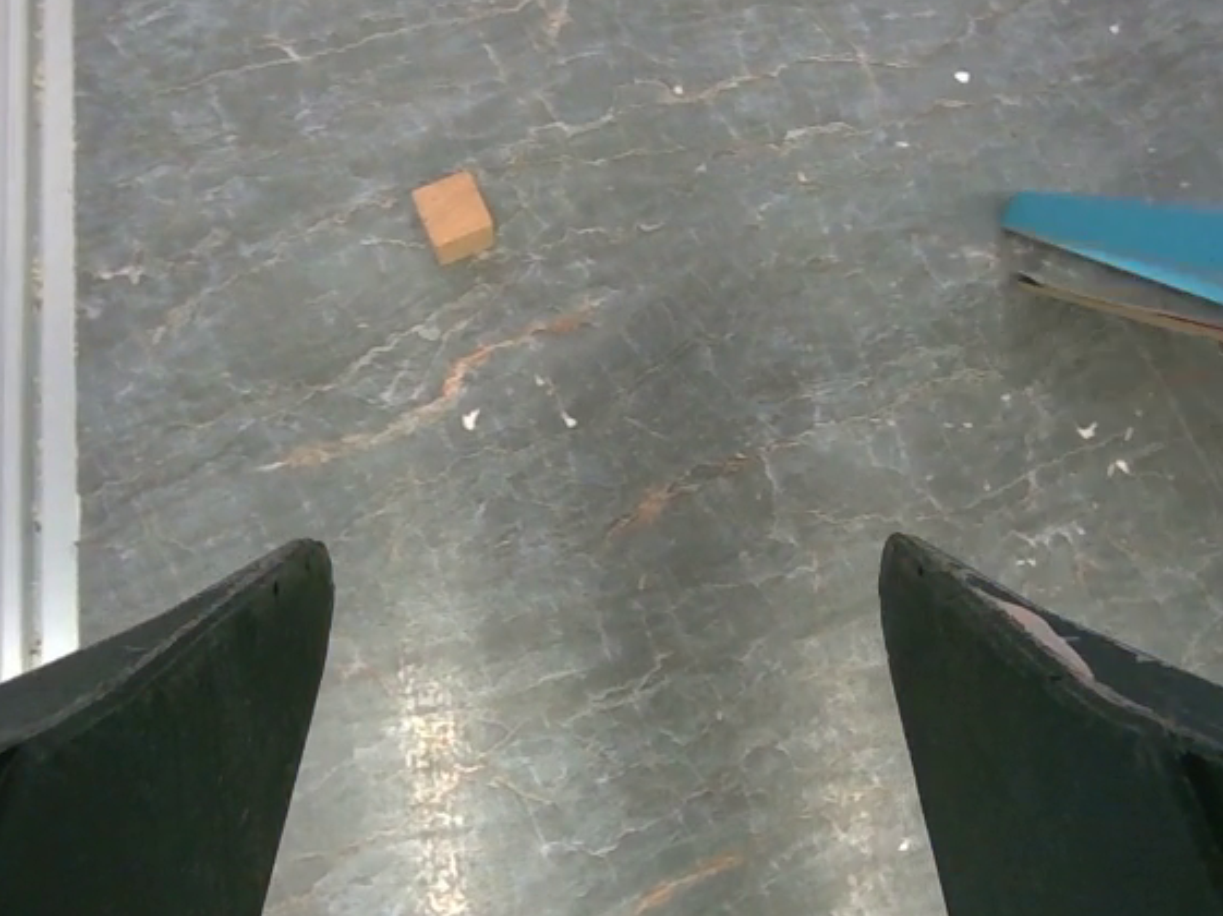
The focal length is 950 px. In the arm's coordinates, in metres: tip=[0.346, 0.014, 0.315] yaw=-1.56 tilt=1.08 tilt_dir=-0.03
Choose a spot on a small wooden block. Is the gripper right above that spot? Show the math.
Small wooden block: pixel (454, 217)
Where the gripper would land: (560, 607)
Offset right in the picture ≈ -0.052 m
Offset up in the picture ≈ 0.179 m
Picture right, in the arm's axes = (cos(yaw), sin(yaw)) = (cos(-1.56), sin(-1.56)) = (0.011, -1.000)
Picture up, in the arm's axes = (-sin(yaw), cos(yaw)) = (1.000, 0.011)
Move = offset right * picture right + offset up * picture up = -0.052 * (0.011, -1.000) + 0.179 * (1.000, 0.011) = (0.178, 0.054) m
New position = tip + move = (0.346, 0.014) + (0.178, 0.054) = (0.524, 0.068) m
Length of the move = sqrt(0.178^2 + 0.054^2) = 0.186 m
Lined up (within 0.02 m)? 0.186 >= 0.02, so no
